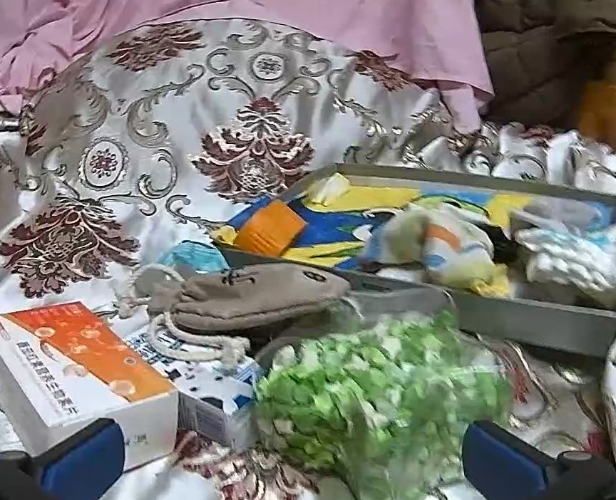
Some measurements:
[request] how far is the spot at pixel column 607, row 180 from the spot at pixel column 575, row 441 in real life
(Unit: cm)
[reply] Estimated: 38.4 cm.
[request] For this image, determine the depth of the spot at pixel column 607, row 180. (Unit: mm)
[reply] 528 mm or so.
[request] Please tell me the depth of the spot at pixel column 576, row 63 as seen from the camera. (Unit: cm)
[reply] About 72.2 cm from the camera.
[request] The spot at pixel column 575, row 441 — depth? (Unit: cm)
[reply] The camera is 25.2 cm from the spot at pixel column 575, row 441.
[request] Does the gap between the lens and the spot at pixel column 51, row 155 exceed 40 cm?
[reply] yep
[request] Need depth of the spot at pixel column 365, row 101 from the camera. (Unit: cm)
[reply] The spot at pixel column 365, row 101 sits about 72.1 cm away.
